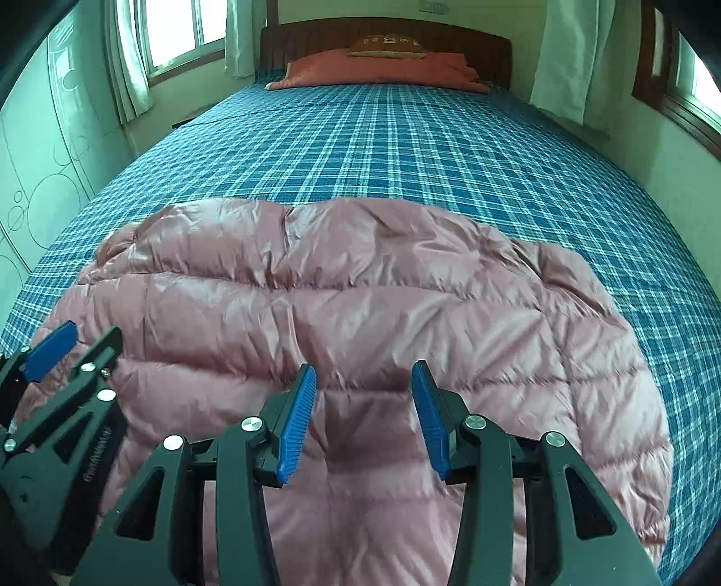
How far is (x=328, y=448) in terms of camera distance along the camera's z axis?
129 mm

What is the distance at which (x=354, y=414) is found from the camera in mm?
137

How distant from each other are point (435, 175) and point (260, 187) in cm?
23.5

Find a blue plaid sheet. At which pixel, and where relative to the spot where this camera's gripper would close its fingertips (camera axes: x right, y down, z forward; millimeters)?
(406, 144), offset (68, -300, 278)

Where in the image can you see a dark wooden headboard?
(473, 45)

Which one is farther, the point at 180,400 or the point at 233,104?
the point at 233,104

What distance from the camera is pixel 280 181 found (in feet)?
1.111

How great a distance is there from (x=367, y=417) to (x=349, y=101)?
31.34 inches

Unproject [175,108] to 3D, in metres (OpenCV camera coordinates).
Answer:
(-1.368, -1.412, 1.290)

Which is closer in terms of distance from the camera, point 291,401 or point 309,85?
point 291,401

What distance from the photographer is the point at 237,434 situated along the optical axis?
68 mm

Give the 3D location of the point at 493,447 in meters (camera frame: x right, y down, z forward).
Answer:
(0.035, 0.039, 0.062)

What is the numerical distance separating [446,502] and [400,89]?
111.6cm

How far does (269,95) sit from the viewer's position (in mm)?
792

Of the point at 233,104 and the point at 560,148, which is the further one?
the point at 233,104

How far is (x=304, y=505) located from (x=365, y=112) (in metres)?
0.705

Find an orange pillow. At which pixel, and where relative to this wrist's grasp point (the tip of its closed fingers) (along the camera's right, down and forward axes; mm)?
(379, 70), offset (61, -1025, 747)

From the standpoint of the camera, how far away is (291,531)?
9.8 centimetres

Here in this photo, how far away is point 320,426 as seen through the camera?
0.135m

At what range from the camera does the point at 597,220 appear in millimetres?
295
